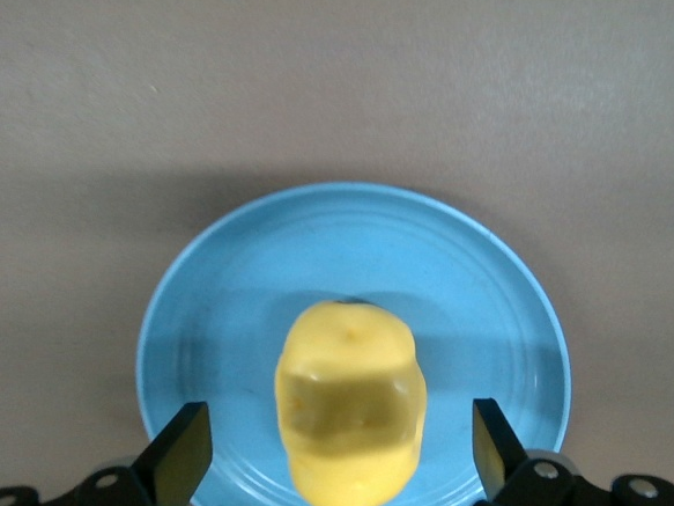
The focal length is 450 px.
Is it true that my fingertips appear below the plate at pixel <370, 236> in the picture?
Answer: yes
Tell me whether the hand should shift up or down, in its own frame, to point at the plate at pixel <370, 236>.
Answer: up
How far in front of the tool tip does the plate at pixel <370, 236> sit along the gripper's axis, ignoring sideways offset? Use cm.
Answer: 4.5 centimeters
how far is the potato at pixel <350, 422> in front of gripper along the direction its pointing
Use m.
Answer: 0.008 meters
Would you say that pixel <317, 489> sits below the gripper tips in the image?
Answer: yes
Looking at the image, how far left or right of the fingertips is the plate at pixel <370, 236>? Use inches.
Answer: 0.4 inches right
